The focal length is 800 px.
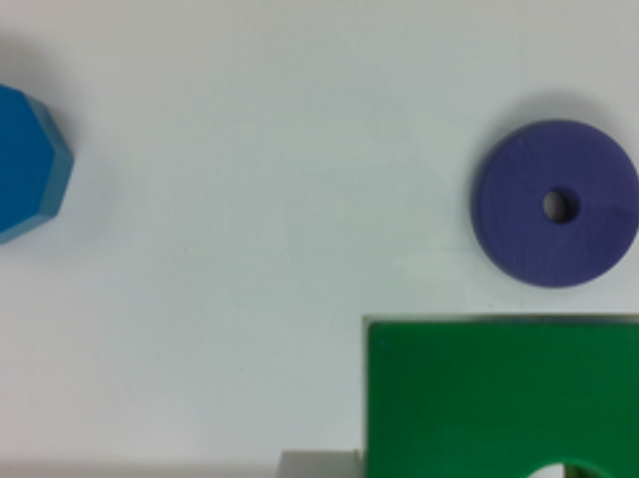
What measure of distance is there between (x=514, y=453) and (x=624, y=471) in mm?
15

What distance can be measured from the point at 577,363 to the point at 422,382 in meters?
0.021

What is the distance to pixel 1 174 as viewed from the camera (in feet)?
1.188

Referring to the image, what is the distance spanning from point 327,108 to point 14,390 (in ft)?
0.650

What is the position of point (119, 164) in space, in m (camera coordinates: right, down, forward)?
(-0.094, -0.035, 0.386)

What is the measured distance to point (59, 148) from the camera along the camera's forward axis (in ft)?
1.215

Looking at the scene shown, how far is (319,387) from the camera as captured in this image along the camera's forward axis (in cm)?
38.4

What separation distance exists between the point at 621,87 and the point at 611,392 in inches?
12.27

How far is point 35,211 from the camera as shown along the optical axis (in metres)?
0.362

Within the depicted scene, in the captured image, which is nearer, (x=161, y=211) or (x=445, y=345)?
(x=445, y=345)

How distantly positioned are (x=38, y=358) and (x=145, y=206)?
0.088 meters

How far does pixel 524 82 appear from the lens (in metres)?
0.386

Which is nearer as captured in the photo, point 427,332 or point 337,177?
point 427,332

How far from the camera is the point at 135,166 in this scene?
1.268 ft

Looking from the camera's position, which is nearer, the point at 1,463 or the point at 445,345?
the point at 445,345

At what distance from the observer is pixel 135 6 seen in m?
0.387

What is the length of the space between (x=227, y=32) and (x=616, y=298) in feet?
0.737

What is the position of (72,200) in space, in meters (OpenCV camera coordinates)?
(-0.116, -0.018, 0.386)

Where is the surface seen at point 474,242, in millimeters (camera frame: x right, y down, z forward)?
(75, 2, 385)

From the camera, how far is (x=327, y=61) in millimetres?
387

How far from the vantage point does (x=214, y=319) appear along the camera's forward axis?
38.5cm
